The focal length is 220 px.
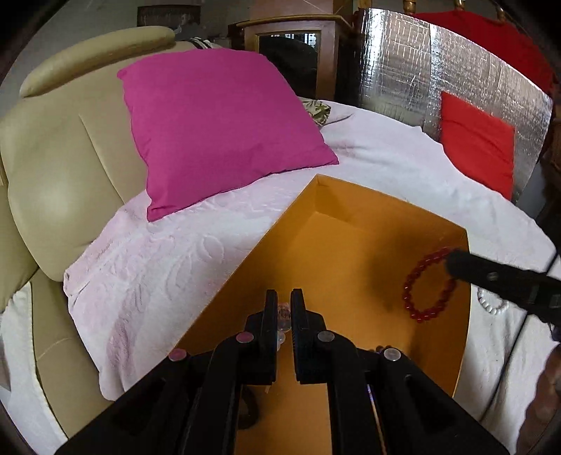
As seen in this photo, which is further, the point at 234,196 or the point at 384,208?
the point at 234,196

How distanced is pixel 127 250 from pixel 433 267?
16.84 inches

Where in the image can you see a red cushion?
[477,140]

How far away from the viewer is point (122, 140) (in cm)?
29.6

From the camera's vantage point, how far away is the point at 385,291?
0.208 metres

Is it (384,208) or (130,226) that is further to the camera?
(130,226)

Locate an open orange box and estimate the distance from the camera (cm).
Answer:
(351, 252), 24.7 cm

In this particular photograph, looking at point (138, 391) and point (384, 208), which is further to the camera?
point (384, 208)

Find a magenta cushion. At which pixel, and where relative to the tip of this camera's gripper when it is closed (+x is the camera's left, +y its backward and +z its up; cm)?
[217,126], offset (9.7, -16.7, 21.5)

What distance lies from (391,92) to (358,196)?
2.893 ft

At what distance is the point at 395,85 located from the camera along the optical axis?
0.678 meters

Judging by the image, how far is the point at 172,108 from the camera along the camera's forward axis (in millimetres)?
266

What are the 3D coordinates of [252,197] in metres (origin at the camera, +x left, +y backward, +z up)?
(0.043, -0.343, 0.069)

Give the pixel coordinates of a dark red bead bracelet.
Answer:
(426,287)

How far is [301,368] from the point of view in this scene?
0.222 feet

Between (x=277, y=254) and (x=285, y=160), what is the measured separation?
0.721 feet

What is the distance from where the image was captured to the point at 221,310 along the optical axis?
16.4 cm

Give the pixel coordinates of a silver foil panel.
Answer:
[421,77]

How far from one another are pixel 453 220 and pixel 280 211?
32.4cm

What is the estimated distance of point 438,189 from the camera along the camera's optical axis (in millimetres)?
389

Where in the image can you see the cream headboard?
(63,168)

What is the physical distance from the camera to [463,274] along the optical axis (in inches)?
3.92

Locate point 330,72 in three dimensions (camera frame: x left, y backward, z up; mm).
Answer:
(-199, -633, 652)
